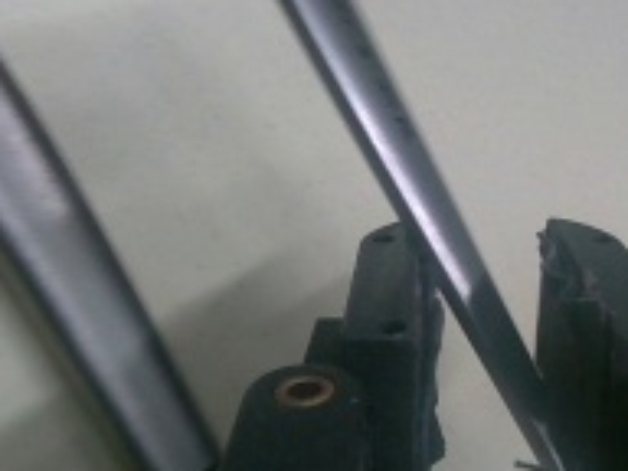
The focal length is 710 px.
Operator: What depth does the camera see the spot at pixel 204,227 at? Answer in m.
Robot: 0.117
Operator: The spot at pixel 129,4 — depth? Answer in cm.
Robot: 13.2
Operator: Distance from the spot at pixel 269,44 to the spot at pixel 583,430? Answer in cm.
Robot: 9.8
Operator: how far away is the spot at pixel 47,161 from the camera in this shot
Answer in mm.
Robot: 109
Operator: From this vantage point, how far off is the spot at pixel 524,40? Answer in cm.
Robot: 19.2
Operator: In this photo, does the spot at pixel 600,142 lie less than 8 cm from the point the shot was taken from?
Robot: No.
